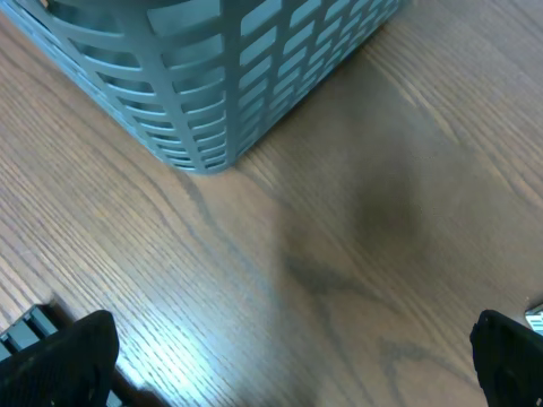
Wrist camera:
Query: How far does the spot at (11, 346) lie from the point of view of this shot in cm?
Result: roughly 29.6 centimeters
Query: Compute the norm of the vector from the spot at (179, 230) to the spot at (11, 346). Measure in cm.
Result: roughly 15.5 centimeters
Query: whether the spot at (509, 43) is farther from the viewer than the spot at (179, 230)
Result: yep
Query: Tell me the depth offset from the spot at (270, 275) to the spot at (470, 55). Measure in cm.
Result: roughly 7.8 centimeters
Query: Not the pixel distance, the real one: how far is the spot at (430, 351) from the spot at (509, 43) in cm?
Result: roughly 36.8 centimeters
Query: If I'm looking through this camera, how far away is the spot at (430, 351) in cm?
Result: roughly 32.2 centimeters
